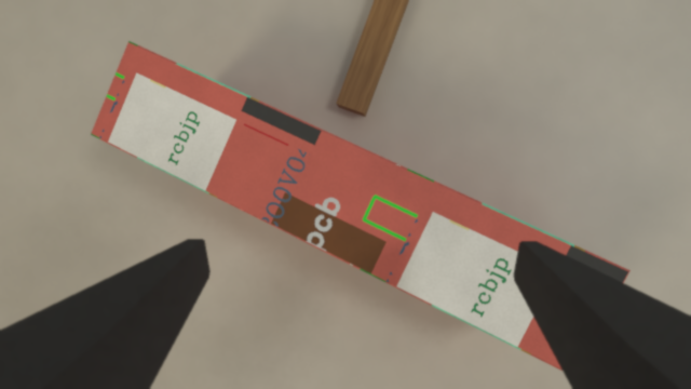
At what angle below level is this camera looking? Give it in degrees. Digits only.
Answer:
82
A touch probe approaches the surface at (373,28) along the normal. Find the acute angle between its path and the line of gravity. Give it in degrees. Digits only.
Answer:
0
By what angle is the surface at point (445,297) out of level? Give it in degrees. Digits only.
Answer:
0
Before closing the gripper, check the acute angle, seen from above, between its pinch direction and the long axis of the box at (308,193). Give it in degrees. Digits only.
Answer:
25
